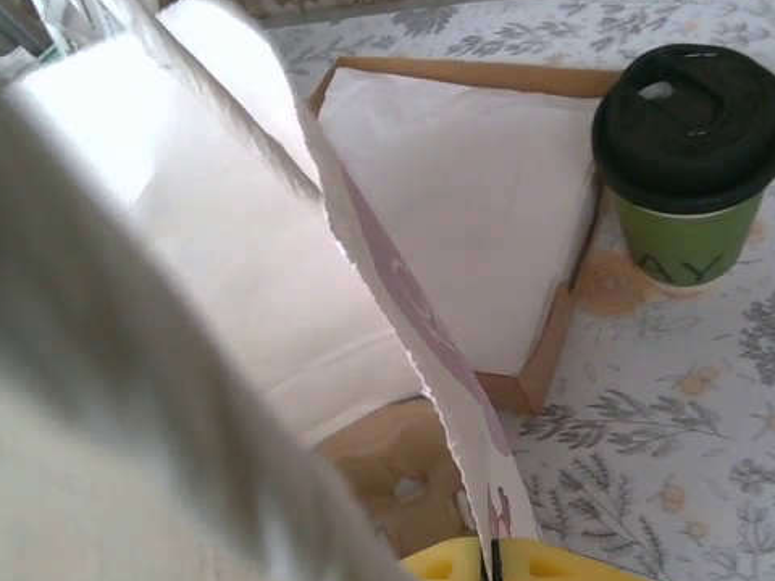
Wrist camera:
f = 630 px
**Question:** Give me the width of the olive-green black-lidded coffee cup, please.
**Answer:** 3.3 inches

